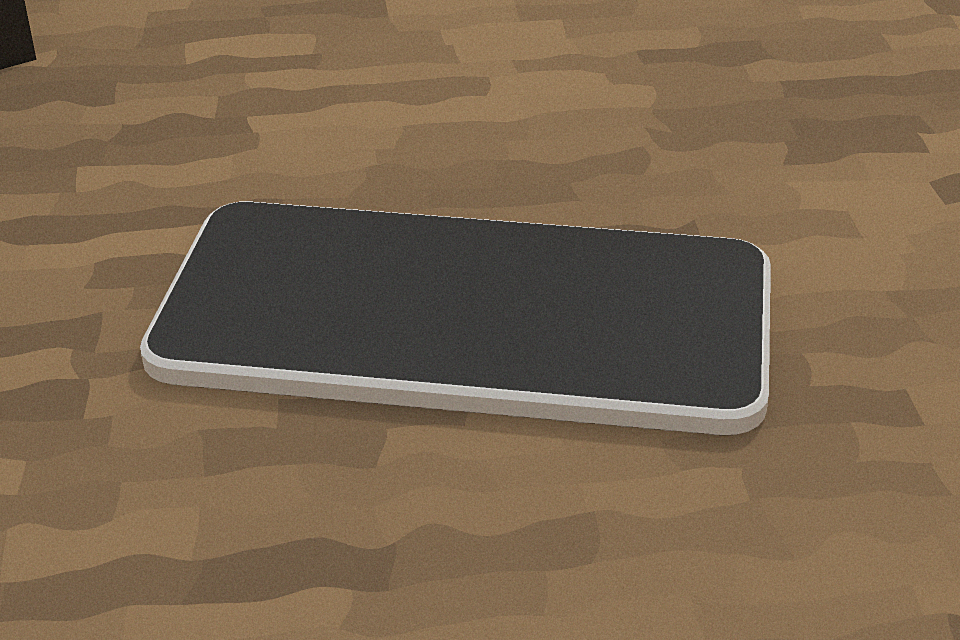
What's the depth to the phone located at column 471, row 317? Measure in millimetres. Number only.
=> 412
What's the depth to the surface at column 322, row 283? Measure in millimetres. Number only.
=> 424
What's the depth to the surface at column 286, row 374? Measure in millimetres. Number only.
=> 395
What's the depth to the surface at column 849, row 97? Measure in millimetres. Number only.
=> 518
